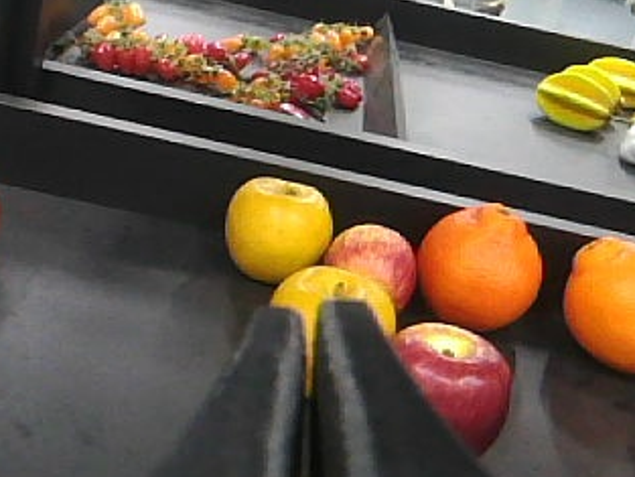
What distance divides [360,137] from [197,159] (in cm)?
16.9

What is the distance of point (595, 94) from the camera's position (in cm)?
130.4

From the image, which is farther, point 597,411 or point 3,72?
point 3,72

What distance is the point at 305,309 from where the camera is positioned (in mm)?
613

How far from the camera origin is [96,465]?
1.786 feet

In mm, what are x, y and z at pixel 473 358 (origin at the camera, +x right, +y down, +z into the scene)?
(91, 71, 608)

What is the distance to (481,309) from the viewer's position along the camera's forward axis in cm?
74.7

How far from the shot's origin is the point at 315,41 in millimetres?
1343

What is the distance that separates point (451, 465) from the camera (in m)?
0.084

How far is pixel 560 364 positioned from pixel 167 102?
1.323 feet

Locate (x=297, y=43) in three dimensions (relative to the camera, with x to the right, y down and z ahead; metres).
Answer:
(-0.030, -0.253, 1.292)

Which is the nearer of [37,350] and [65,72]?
[37,350]

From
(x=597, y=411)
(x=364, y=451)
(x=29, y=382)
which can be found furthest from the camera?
(x=597, y=411)

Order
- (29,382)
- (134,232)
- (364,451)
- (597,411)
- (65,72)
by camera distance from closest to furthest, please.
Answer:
(364,451), (29,382), (597,411), (134,232), (65,72)

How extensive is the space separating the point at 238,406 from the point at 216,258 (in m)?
0.699

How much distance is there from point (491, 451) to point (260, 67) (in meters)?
0.722

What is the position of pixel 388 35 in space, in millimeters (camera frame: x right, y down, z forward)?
(95, -279, 1368)

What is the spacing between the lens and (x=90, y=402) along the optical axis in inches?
23.26

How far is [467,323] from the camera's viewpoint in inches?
29.98

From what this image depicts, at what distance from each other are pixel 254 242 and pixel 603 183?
55.1cm

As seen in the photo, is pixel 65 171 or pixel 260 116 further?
pixel 260 116

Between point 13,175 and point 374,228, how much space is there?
11.86 inches

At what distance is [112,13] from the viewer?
120.4cm
